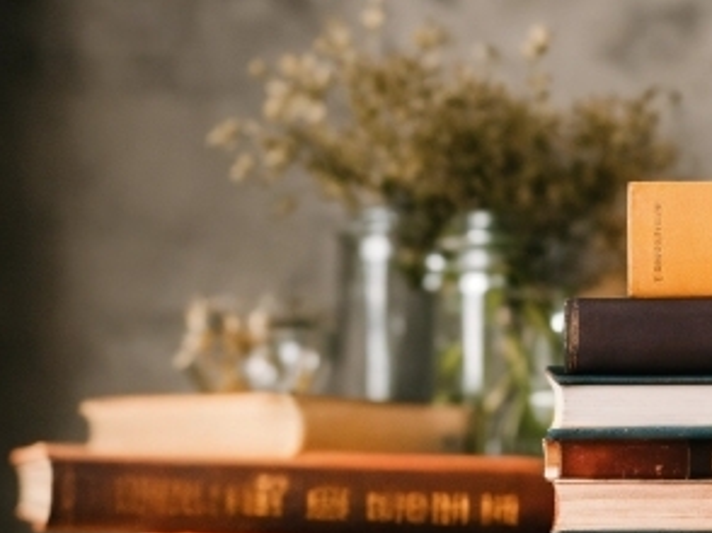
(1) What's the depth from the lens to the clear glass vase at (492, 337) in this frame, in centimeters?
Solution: About 98.1 centimeters.
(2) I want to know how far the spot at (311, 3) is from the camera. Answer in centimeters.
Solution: About 106.7 centimeters.
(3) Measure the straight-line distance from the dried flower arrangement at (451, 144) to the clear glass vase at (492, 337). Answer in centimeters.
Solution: About 8.8 centimeters.
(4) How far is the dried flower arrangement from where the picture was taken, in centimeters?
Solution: About 98.8 centimeters.
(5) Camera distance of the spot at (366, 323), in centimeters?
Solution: About 99.9 centimeters.
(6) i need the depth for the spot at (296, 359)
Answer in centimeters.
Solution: About 101.0 centimeters.
